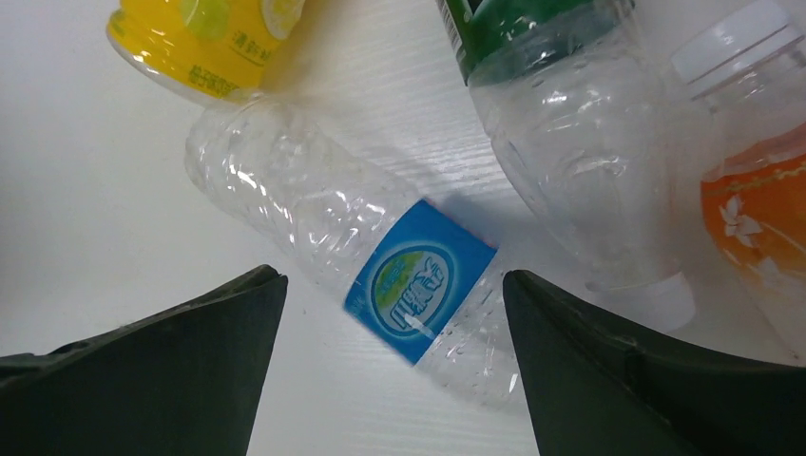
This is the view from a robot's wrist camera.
To find the orange bottle at <760, 218> in a copy of this photo rotated 180 degrees, should you look on the right or left? left
When passing the orange bottle at <760, 218> over to the blue-labelled bottle at <418, 280>, does the object travel leftward in the photo? yes
